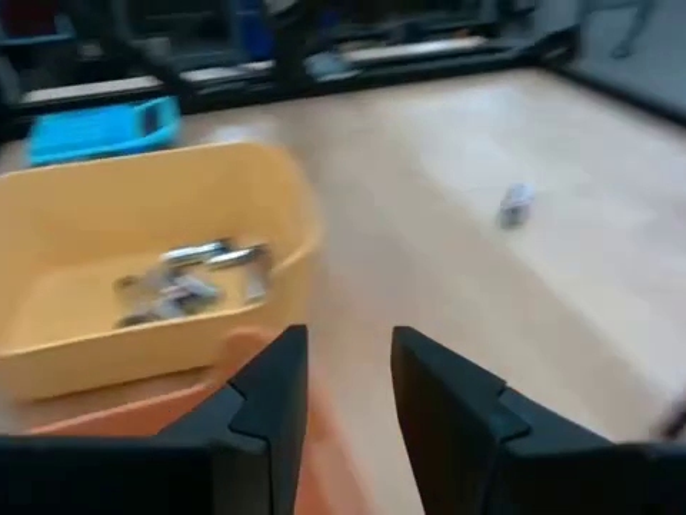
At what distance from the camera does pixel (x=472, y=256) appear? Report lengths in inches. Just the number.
13.4
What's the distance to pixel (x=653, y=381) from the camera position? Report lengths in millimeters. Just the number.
257
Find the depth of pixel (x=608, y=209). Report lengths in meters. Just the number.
0.388
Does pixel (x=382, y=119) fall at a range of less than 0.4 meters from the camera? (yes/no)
no
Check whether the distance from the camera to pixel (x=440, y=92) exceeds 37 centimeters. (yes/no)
yes
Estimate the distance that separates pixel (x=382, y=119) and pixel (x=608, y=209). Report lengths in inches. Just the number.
9.9
